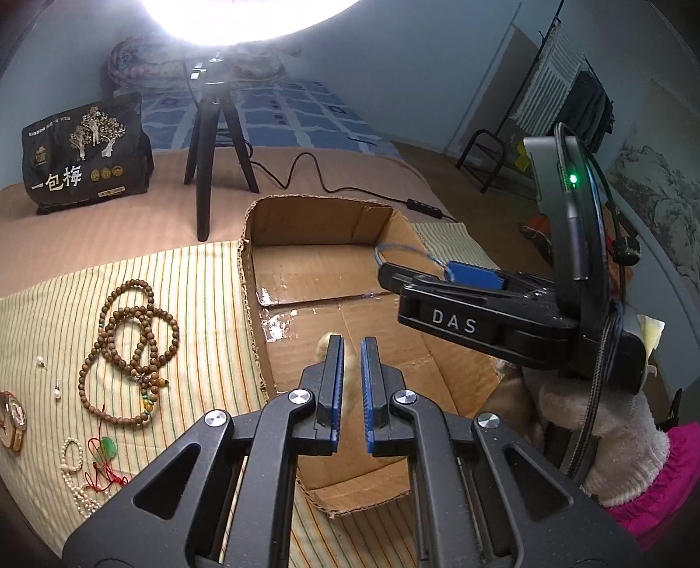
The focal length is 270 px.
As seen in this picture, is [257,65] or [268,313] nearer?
[268,313]

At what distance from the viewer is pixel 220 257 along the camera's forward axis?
0.26m

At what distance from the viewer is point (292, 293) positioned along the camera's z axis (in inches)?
9.86

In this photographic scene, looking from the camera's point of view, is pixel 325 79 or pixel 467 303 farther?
pixel 325 79

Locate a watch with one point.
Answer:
[13, 419]

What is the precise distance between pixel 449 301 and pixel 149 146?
1.386ft

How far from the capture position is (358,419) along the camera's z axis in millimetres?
193

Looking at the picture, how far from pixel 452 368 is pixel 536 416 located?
0.419 feet

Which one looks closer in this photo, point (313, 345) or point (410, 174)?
point (313, 345)

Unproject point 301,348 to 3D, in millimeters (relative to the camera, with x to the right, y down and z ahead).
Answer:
(-41, 62, 219)

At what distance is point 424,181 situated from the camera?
566 millimetres

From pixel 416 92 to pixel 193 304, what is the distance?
1838mm

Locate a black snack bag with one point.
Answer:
(88, 153)

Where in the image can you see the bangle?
(411, 252)

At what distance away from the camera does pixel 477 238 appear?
1174mm

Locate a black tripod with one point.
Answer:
(210, 144)

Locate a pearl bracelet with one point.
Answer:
(74, 463)

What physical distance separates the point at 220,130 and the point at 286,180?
10.94 inches

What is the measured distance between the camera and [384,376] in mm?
93

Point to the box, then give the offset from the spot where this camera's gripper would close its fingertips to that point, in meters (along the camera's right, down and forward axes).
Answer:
(306,218), offset (-0.046, -0.095, 0.145)

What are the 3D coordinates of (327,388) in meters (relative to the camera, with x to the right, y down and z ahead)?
(-0.008, 0.038, 0.085)

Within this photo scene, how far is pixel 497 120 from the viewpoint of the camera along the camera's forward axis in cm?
171.0

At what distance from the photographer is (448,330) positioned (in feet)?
0.37
